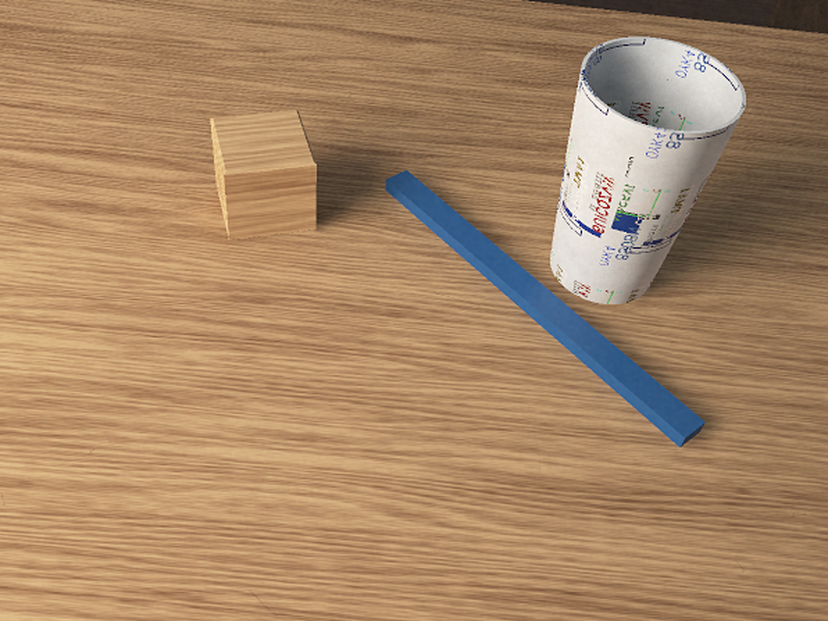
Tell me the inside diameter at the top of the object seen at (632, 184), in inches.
3.1
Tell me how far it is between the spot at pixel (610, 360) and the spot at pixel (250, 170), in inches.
8.8
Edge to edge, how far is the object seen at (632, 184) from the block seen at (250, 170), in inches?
5.4
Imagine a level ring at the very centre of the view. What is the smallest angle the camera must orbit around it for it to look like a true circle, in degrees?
43
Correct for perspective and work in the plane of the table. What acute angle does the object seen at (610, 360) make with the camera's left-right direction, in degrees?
50
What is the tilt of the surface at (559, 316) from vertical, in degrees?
89
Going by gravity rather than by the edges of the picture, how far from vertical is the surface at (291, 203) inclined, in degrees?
0
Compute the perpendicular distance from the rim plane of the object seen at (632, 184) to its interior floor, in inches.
4.9
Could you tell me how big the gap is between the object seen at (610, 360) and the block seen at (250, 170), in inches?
2.0
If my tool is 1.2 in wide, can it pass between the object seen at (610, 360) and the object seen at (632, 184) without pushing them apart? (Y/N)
N
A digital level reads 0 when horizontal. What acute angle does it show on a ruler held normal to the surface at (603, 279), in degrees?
5
